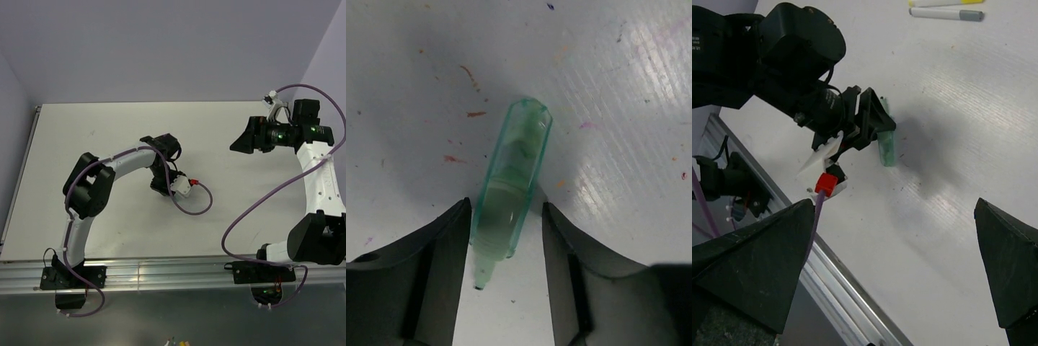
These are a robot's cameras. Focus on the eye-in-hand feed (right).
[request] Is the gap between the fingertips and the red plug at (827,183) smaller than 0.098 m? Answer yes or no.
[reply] no
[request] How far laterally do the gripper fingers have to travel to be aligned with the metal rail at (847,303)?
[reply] From here, 9.2 cm left.
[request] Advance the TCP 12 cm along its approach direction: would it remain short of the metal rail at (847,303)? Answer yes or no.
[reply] no
